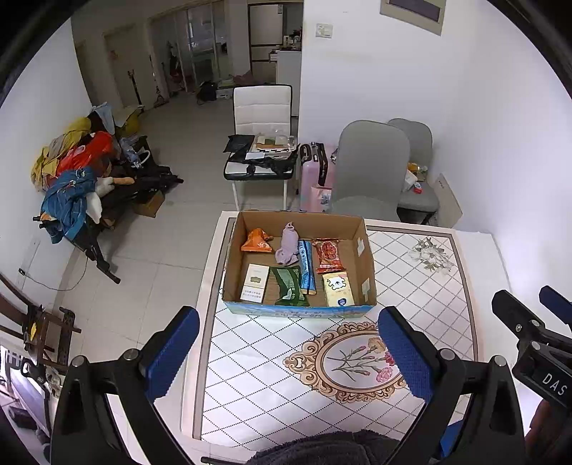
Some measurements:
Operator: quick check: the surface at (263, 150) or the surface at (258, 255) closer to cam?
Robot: The surface at (258, 255) is nearer the lens.
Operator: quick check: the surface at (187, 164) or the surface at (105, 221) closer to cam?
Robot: The surface at (105, 221) is nearer the lens.
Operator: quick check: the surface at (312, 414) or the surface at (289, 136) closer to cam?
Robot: The surface at (312, 414) is nearer the lens.
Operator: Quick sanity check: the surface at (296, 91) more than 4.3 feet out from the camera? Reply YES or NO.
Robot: YES
